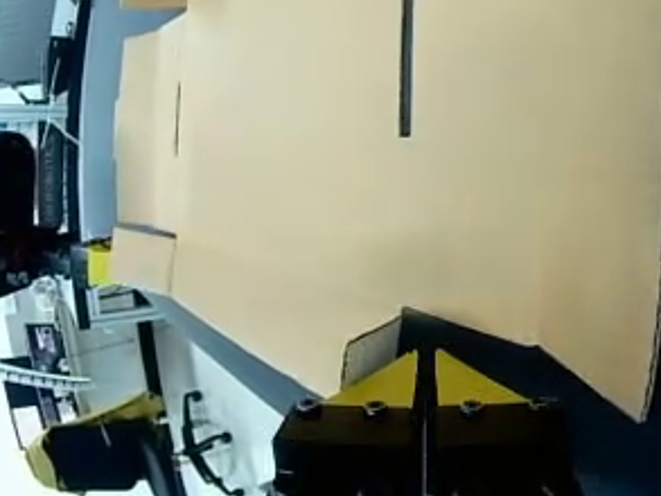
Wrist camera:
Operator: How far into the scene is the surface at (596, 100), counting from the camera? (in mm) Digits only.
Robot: 79
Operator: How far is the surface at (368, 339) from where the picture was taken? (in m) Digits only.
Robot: 0.118
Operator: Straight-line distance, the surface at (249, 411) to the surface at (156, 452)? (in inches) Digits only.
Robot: 26.0
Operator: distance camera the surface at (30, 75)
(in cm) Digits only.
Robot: 239.4
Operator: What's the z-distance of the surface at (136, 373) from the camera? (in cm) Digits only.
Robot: 302.8
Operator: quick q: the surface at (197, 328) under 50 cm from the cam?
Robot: Yes.
